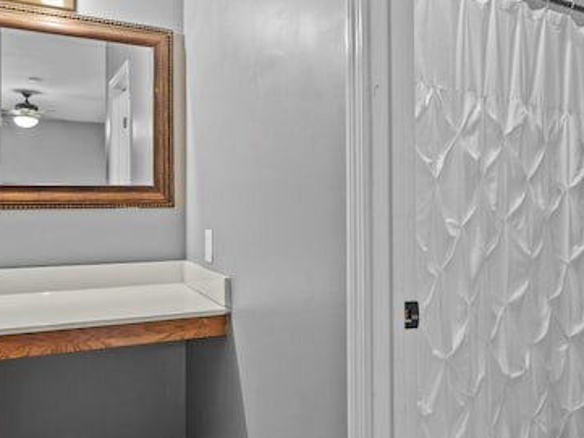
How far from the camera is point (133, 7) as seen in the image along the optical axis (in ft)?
7.05

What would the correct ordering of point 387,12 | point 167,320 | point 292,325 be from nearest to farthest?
point 387,12 → point 292,325 → point 167,320

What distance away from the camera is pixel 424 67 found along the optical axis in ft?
5.09

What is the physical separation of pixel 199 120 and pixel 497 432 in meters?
1.56

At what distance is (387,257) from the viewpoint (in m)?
1.06

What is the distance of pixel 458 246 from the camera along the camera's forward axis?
5.33ft

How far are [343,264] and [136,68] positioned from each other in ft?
4.97

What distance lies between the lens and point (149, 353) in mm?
2215

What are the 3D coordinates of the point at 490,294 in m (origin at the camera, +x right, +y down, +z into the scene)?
(0.65, 0.25, 1.72)

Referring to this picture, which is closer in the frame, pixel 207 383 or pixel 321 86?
pixel 321 86

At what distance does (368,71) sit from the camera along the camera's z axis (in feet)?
3.40

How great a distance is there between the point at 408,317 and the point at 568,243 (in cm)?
111

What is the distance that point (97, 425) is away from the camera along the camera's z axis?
6.94 feet

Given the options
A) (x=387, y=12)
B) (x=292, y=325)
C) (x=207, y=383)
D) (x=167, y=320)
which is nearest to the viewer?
(x=387, y=12)

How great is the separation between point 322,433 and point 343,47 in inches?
35.1

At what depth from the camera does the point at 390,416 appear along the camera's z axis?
41.9 inches

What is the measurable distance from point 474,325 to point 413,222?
2.43 feet

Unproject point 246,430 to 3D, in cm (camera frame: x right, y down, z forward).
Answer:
(-15, 68, 165)

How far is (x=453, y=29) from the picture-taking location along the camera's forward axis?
1.62 m

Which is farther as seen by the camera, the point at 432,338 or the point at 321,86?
the point at 432,338

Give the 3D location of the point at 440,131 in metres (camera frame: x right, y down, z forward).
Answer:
(0.46, -0.27, 1.58)

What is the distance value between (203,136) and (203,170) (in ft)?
0.45

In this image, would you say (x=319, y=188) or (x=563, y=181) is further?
(x=563, y=181)
